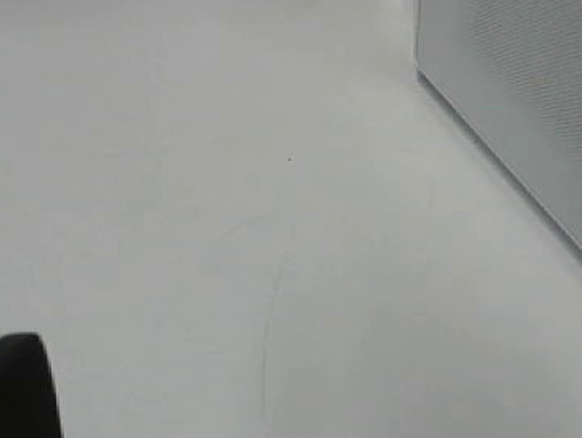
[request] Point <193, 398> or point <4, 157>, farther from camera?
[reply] point <4, 157>
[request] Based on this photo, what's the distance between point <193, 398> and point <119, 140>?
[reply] 0.210m
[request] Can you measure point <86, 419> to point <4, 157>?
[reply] 0.216m
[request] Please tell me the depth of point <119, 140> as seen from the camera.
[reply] 0.550m
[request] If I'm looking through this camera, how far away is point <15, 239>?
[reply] 0.496m
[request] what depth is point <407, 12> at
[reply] 0.631m
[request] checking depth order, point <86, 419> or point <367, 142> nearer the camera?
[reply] point <86, 419>
